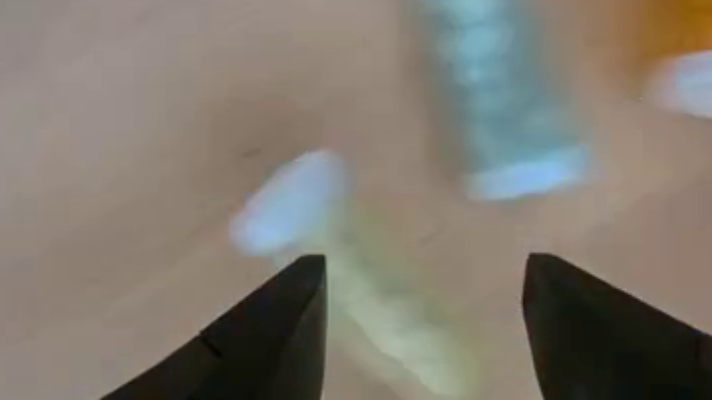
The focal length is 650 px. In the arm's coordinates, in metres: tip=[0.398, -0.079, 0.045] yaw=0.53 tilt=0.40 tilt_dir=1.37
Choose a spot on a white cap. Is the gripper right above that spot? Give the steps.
White cap: at (291, 205)
Where the gripper would land: (345, 244)
Gap right in the picture ≈ -0.014 m
Gap up in the picture ≈ 0.009 m
Picture right, in the arm's axes = (cos(yaw), sin(yaw)) = (cos(0.53), sin(0.53)) = (0.863, 0.506)
Picture up, in the arm's axes = (-sin(yaw), cos(yaw)) = (-0.506, 0.863)
Move = gap right * picture right + gap up * picture up = -0.014 * (0.863, 0.506) + 0.009 * (-0.506, 0.863) = (-0.017, 0.001) m
New position = tip + move = (0.398, -0.079) + (-0.017, 0.001) = (0.381, -0.078) m
Length of the move = sqrt((-0.017)^2 + 0.001^2) = 0.017 m
Lined up (within 0.02 m)? 0.017 < 0.02, so yes
